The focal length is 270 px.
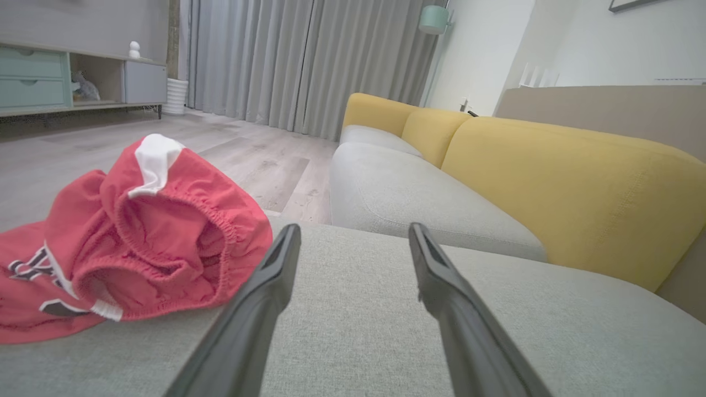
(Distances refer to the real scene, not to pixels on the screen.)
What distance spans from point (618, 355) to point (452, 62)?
3040mm

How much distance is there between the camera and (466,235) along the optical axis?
68.5cm

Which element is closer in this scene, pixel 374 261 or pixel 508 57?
pixel 374 261

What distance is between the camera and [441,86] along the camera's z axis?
2.89 metres

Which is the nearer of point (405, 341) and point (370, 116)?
point (405, 341)

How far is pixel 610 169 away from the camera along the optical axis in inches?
26.59

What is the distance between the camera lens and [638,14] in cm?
118.4

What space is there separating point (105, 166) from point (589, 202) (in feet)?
6.53

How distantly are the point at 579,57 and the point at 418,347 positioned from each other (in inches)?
80.75

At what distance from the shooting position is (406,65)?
3420mm

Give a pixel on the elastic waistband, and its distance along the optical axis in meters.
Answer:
(218,217), 0.227 meters

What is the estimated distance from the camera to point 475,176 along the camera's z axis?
1.30 metres

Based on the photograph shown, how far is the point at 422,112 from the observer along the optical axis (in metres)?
2.42

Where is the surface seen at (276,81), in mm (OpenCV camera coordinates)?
(-981, -1641, 3404)

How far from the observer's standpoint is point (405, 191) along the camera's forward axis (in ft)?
2.62

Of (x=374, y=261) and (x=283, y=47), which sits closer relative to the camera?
(x=374, y=261)

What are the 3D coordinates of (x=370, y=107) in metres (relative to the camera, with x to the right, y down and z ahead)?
(0.177, -1.068, 2.791)

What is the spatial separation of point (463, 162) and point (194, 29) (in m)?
3.58
